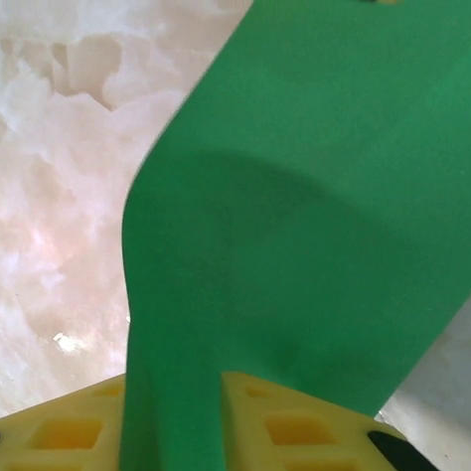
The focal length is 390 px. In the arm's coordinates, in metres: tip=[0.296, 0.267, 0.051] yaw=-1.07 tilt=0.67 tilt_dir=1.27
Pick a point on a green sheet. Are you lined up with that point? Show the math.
Green sheet: pixel (311, 228)
Spot straight below the gripper: (243, 350)
Gap right in the image: about 0.022 m
Gap up in the image: about 0.039 m
Image right, in the arm's axes = (cos(yaw), sin(yaw)) = (cos(-1.07), sin(-1.07)) = (0.480, -0.877)
Image up, in the arm's axes = (-sin(yaw), cos(yaw)) = (0.877, 0.480)
Move = gap right * image right + gap up * image up = 0.022 * (0.480, -0.877) + 0.039 * (0.877, 0.480) = (0.045, -0.001) m
Goal = tip + move = (0.296, 0.267) + (0.045, -0.001) = (0.341, 0.266) m
Distance to move = sqrt(0.045^2 + (-0.001)^2) = 0.045 m
Lined up (within 0.02 m)? 0.045 >= 0.02, so no
